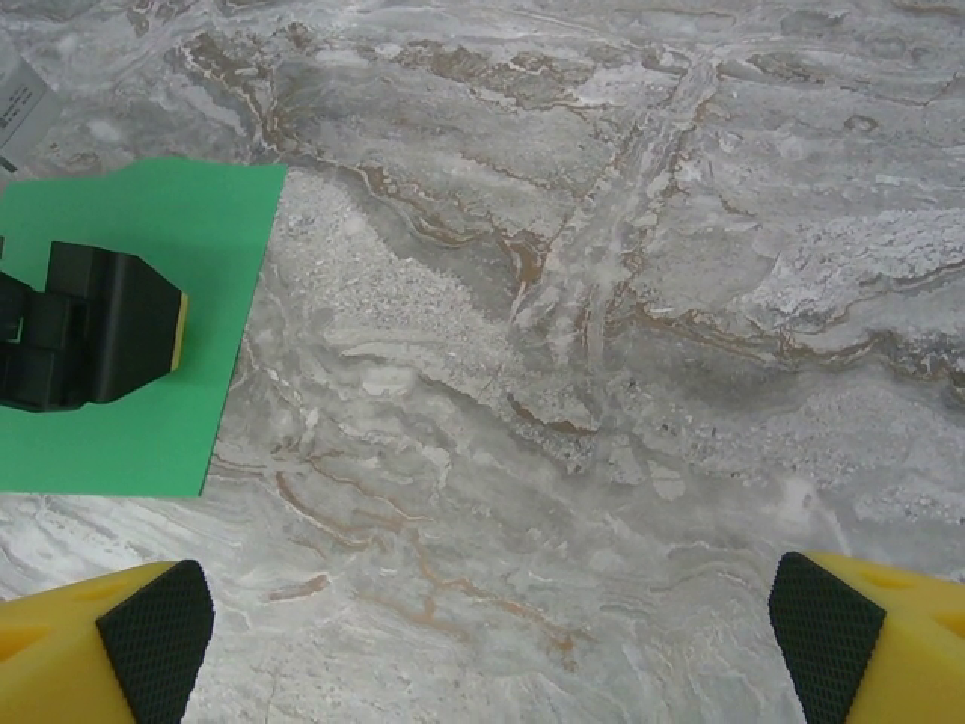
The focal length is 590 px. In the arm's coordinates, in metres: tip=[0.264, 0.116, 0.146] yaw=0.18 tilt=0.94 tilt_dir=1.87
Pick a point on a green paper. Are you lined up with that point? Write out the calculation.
Green paper: at (192, 217)
Where the gripper would land if lowered straight down: (550, 633)
Error right in the picture ≈ -0.185 m
Error up in the picture ≈ 0.215 m
Picture right, in the arm's axes = (cos(yaw), sin(yaw)) = (cos(0.18), sin(0.18)) = (0.984, 0.179)
Picture up, in the arm's axes = (-sin(yaw), cos(yaw)) = (-0.179, 0.984)
Move = error right * picture right + error up * picture up = -0.185 * (0.984, 0.179) + 0.215 * (-0.179, 0.984) = (-0.221, 0.178) m
Goal = tip + move = (0.264, 0.116) + (-0.221, 0.178) = (0.043, 0.294) m
Length of the move = sqrt((-0.221)^2 + 0.178^2) = 0.284 m
Lined up (within 0.02 m)? 0.284 >= 0.02, so no
